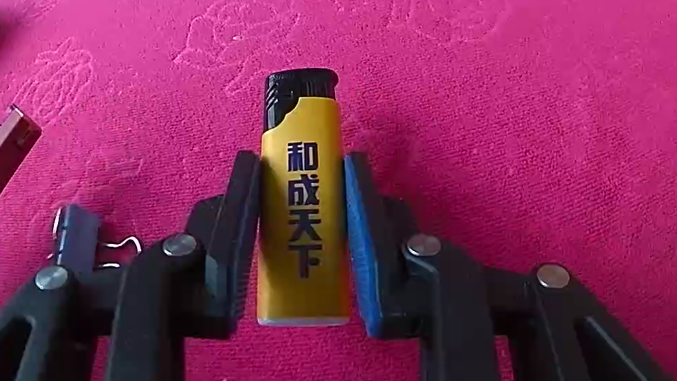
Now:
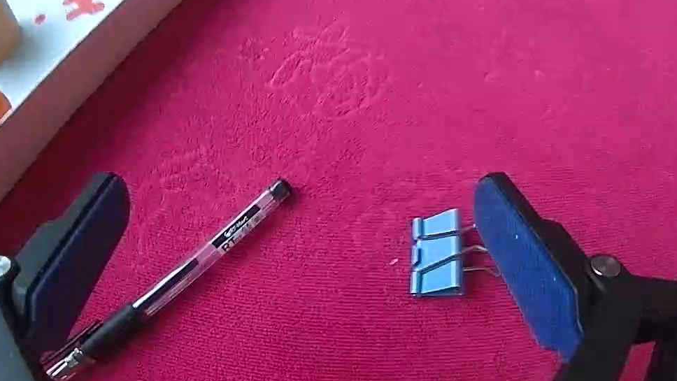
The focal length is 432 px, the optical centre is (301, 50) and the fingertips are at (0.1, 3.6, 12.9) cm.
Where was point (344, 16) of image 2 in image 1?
[75, 31]
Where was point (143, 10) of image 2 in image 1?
out of view
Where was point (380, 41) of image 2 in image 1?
[94, 46]
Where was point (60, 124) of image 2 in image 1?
out of view
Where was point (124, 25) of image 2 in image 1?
out of view
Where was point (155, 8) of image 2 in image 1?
out of view
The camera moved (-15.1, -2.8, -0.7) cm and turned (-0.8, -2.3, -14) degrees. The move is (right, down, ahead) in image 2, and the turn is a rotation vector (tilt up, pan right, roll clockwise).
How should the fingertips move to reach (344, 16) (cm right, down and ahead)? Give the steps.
Match in image 1: (75, 31)
Lens distortion: too large to triangulate
Depth ~ 25.8 cm
Right of the camera = (x - centre x) * depth / focal length = (344 - 301) * 25.8 / 432 = 2.6 cm
Down from the camera = (y - centre y) * depth / focal length = (16 - 50) * 25.8 / 432 = -2.0 cm
From the fingertips = (right, down, depth) - fingertips = (2.6, -2.0, 25.8) - (0.1, 3.6, 12.9) = (2.5, -5.6, 12.9) cm
Between the fingers? no
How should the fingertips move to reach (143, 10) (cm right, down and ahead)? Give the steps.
Match in image 1: out of view, so can't triangulate
Depth ~ 23.9 cm
Right of the camera ~ -9.2 cm
Down from the camera ~ -2.3 cm
From the fingertips = (right, down, depth) - fingertips = (-9.2, -2.3, 23.9) - (0.1, 3.6, 12.9) = (-9.3, -5.9, 11.0) cm
Between the fingers? no
